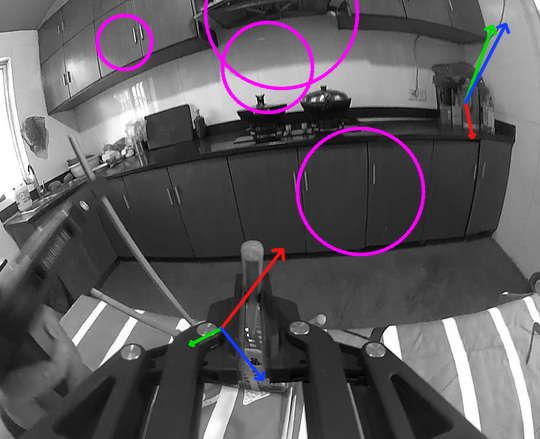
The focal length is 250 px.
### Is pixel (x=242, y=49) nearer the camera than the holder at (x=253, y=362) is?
No

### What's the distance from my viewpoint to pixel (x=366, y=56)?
140 centimeters

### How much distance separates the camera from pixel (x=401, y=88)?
147 centimeters

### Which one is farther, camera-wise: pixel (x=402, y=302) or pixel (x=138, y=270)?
Pixel (x=138, y=270)

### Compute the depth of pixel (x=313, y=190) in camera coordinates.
135 centimeters

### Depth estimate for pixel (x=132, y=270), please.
170 centimeters

